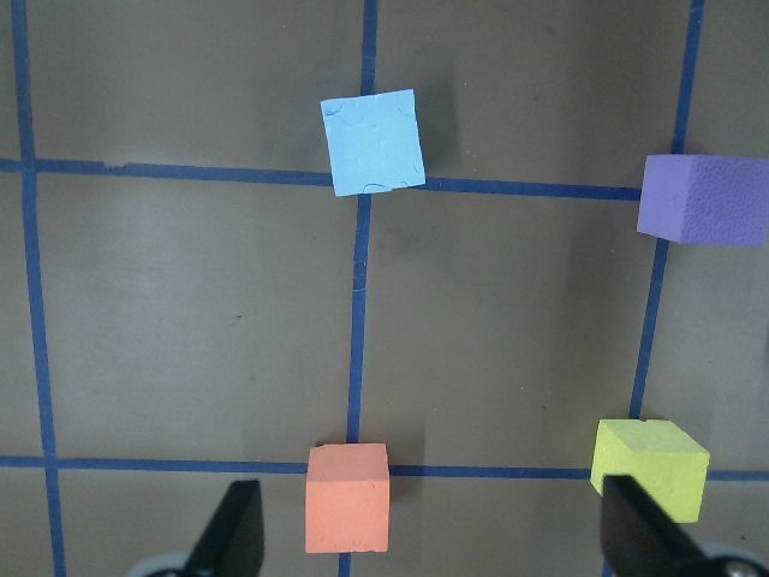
If the gripper moves 500 mm in the direction it points, is it still short of the resting blue block @ (373, 132), or not? Nope
Does the robot need to move its hand up or down, as its camera sees things, to point at the resting blue block @ (373, 132)? Up
If you want to line up with the resting blue block @ (373, 132), is it a left or a right move? Left
